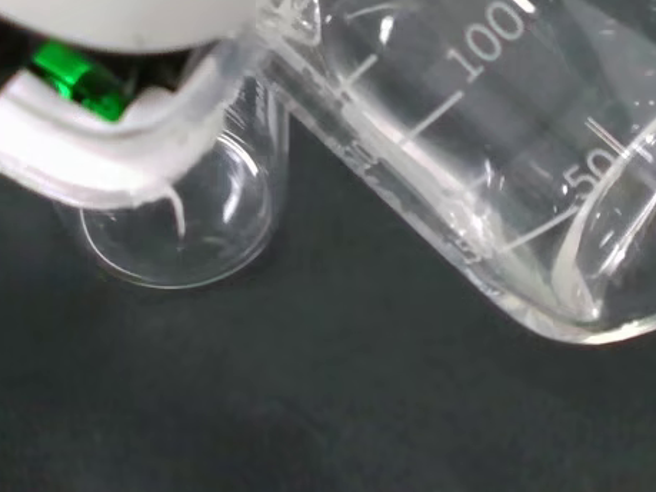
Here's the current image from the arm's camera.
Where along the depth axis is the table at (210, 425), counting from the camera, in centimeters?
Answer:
21.9 cm
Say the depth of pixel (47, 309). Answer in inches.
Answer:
9.1 in
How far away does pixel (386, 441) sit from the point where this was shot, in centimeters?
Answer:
21.9 cm
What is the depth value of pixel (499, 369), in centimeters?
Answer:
23.0 cm
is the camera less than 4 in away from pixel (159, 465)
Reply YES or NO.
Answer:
NO
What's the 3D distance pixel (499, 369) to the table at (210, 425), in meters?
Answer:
0.077 m
